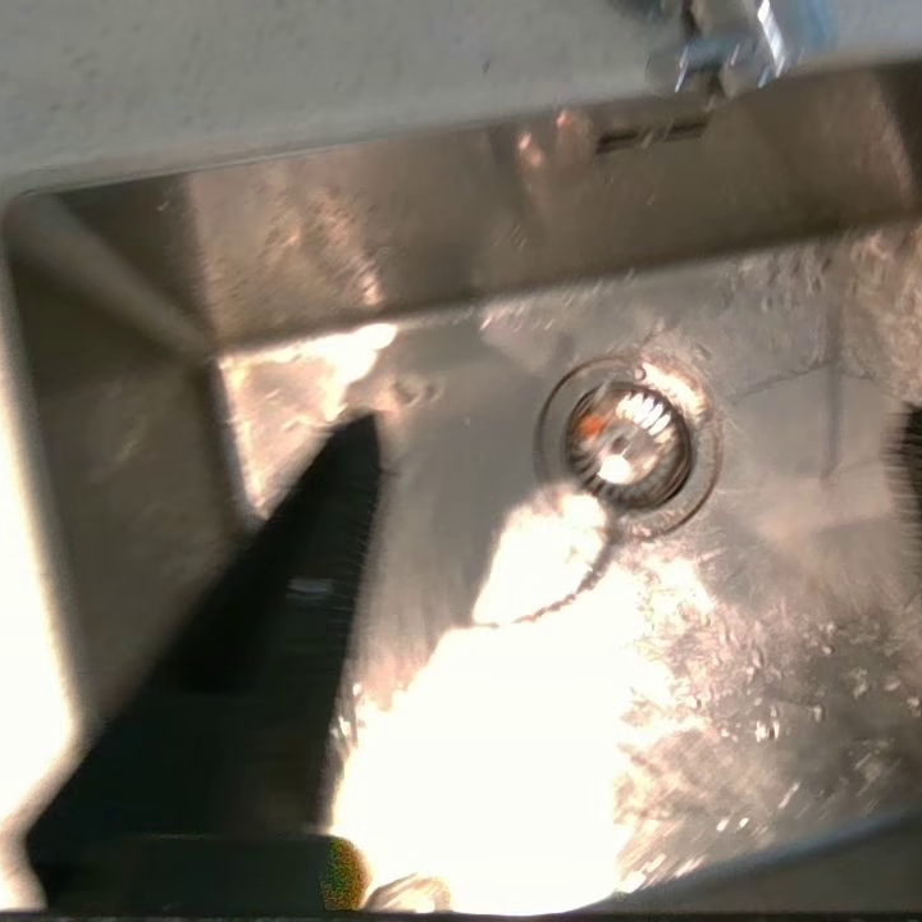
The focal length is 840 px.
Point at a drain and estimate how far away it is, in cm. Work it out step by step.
Position in the image: (626, 427)
Edges: (559, 384), (707, 494)
Apparent span = √((707 − 559)² + (494 − 384)²) = 184 px
Actual span ≈ 11.4 cm
Distance from the camera = focal length × actual span ÷ apparent span = 840 × 11.4 ÷ 184 = 52.0 cm
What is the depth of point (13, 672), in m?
0.279
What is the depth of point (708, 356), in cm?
52.8
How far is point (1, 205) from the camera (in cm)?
30.2
